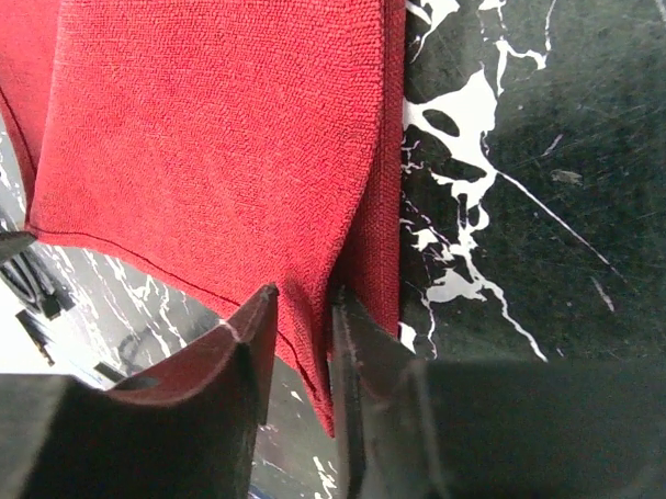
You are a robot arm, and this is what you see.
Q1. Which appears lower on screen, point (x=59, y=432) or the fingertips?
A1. point (x=59, y=432)

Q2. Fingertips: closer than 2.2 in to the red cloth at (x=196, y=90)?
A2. nope

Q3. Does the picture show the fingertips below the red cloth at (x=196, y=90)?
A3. yep

